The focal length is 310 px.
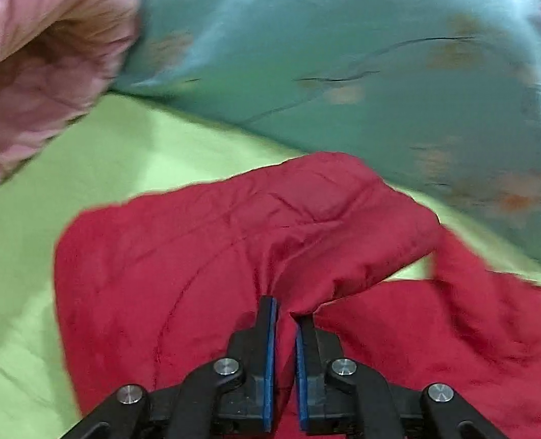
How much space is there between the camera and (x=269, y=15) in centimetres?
27.5

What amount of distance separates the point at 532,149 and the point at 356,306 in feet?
1.00

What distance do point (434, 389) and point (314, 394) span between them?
3.0 centimetres

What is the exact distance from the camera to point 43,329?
0.18 meters

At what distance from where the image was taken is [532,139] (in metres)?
0.28

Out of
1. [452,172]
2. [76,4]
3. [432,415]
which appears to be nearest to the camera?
[432,415]

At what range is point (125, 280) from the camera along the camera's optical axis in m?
0.12

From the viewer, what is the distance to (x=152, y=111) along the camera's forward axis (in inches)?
13.80

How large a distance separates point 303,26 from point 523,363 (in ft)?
1.51

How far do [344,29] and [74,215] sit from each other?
31.9 cm

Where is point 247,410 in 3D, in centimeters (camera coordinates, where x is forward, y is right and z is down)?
(6.5, -0.6, 4.5)

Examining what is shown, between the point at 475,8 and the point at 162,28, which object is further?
the point at 162,28

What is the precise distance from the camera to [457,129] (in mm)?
308

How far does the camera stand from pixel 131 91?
0.35 meters

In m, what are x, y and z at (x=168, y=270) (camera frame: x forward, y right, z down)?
(0.122, -0.042, 0.021)

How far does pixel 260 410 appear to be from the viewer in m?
0.07

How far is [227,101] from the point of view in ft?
1.14

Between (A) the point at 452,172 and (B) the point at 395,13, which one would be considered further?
(A) the point at 452,172

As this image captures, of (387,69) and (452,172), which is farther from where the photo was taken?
(452,172)

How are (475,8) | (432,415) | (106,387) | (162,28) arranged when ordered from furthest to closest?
(162,28) → (475,8) → (106,387) → (432,415)

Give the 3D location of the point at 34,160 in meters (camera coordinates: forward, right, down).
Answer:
(0.277, -0.267, -0.067)

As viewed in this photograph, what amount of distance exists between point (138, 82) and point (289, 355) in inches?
14.66

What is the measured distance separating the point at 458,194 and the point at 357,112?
178mm
